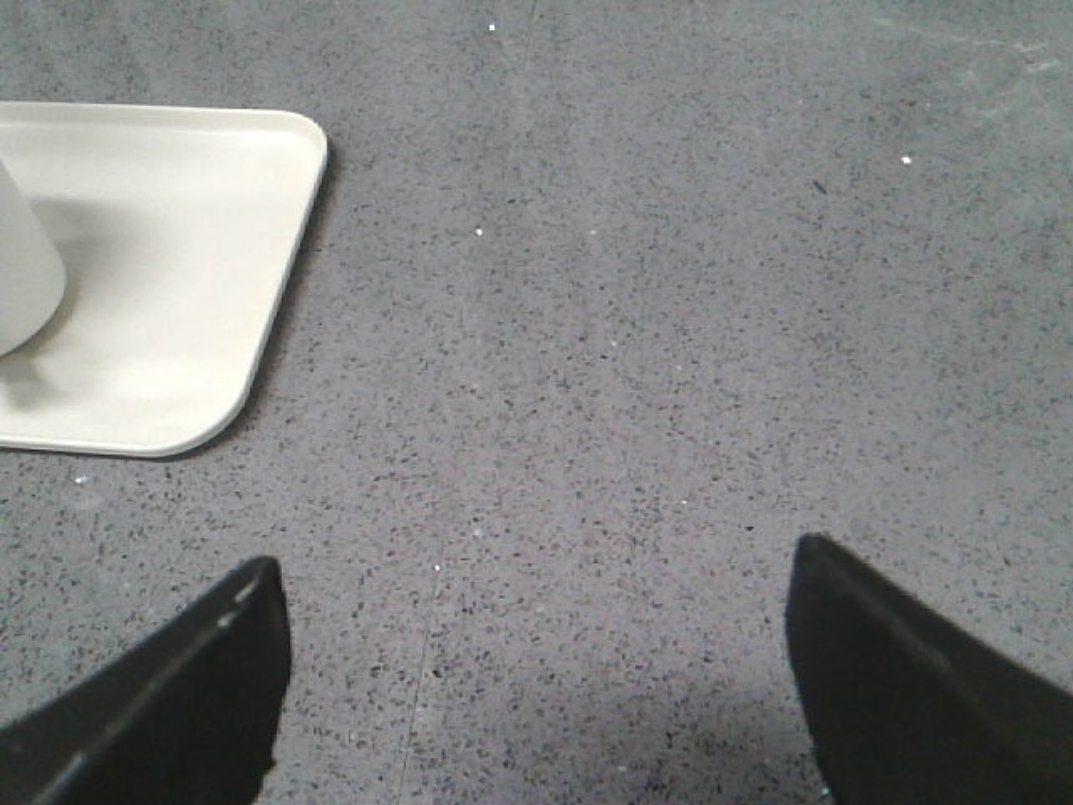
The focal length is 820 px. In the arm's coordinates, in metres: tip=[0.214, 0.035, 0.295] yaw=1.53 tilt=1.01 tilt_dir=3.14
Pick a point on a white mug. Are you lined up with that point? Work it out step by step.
White mug: at (31, 267)
Spot straight below the gripper: below the image
Error right in the image: about -0.232 m
Error up in the image: about 0.217 m
Image right, in the arm's axes = (cos(yaw), sin(yaw)) = (cos(1.53), sin(1.53)) = (0.041, 0.999)
Image up, in the arm's axes = (-sin(yaw), cos(yaw)) = (-0.999, 0.041)
Move = error right * image right + error up * image up = -0.232 * (0.041, 0.999) + 0.217 * (-0.999, 0.041) = (-0.226, -0.223) m
Goal = tip + move = (0.214, 0.035) + (-0.226, -0.223) = (-0.012, -0.188) m
Length of the move = sqrt((-0.226)^2 + (-0.223)^2) = 0.317 m
Lined up (within 0.02 m)? 0.317 >= 0.02, so no
